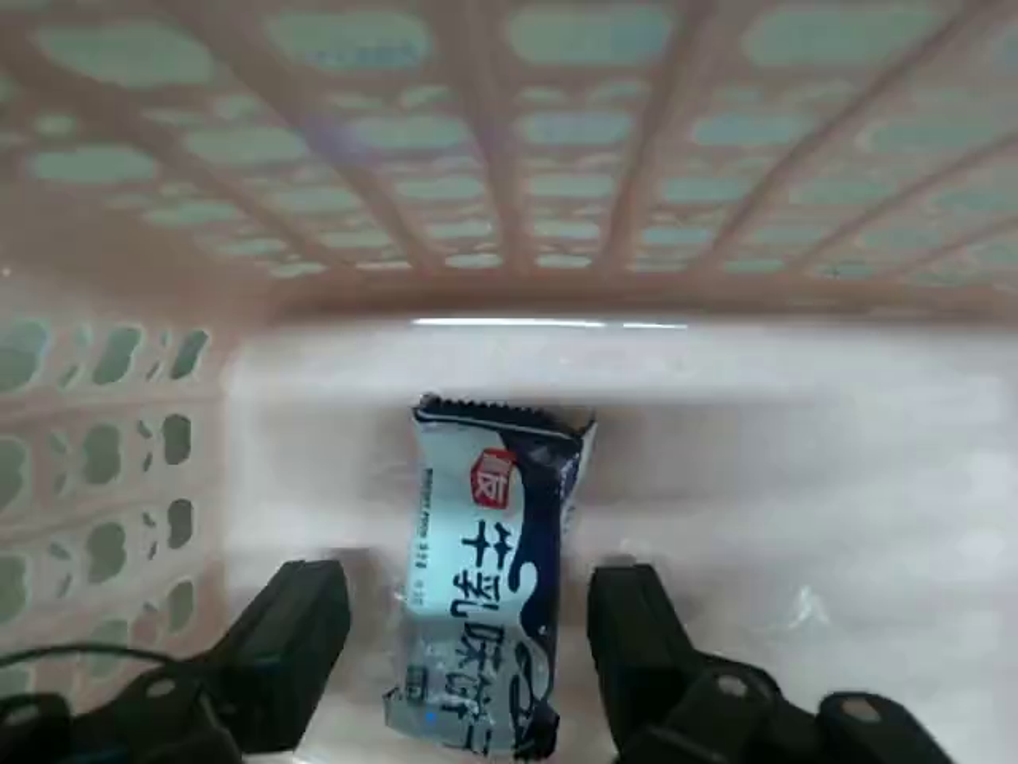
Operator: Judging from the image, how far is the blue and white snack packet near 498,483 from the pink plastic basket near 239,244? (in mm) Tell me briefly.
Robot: 80 millimetres
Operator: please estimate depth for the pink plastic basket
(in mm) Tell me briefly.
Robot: Maybe 126 millimetres.
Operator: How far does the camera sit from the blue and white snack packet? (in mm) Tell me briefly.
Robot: 155 millimetres from the camera.
